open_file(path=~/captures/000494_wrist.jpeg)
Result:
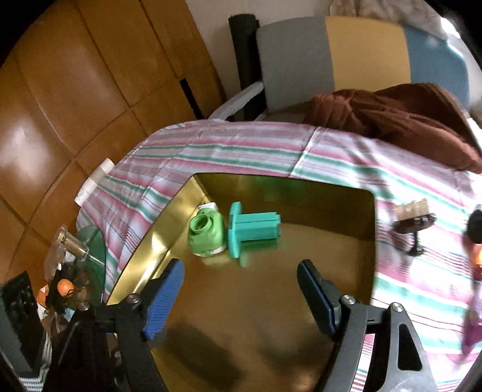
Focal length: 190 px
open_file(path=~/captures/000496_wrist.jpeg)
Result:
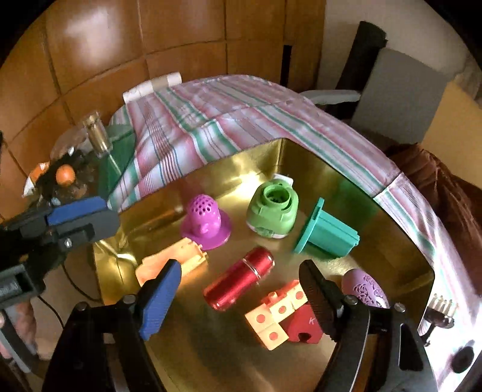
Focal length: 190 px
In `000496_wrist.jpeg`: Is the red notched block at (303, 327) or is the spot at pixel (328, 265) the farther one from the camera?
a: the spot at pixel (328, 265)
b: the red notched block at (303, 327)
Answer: a
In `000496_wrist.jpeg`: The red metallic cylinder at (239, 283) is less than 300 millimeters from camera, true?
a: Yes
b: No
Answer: a
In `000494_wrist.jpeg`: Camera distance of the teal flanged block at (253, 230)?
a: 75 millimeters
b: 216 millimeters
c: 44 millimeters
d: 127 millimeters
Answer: b
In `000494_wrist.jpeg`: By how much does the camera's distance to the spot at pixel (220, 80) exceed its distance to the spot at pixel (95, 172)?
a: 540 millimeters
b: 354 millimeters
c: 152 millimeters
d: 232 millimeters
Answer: a
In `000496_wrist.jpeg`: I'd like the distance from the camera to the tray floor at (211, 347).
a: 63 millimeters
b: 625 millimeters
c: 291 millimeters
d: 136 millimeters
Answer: d
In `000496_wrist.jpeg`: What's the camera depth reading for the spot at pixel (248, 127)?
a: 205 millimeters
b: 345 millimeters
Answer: b
